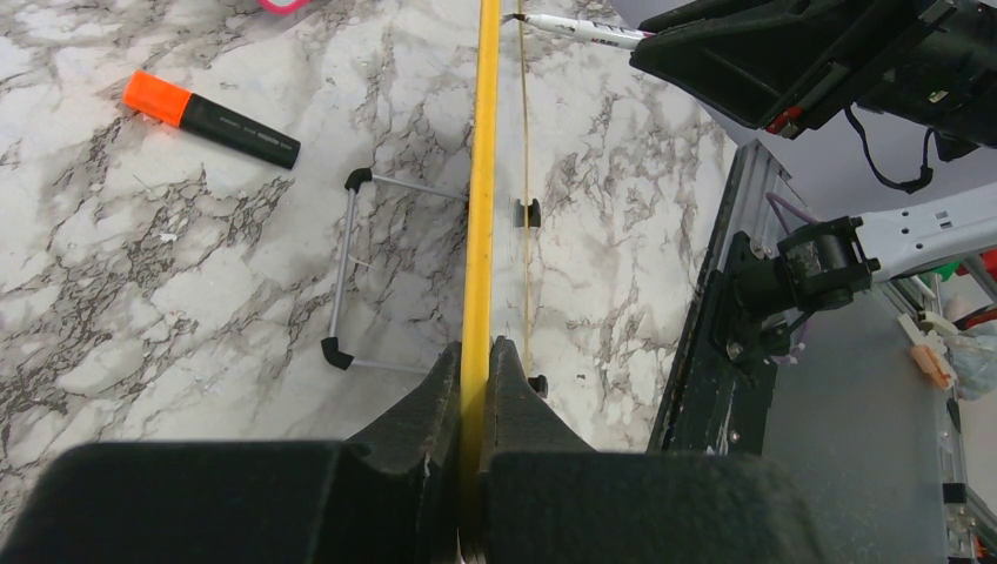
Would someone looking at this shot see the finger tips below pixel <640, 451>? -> no
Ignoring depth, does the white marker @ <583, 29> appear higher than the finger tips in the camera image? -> yes
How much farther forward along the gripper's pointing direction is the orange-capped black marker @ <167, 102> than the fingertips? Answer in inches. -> roughly 8.7 inches
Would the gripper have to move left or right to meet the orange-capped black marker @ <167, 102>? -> left
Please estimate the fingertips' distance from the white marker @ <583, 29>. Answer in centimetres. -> roughly 20.6 centimetres
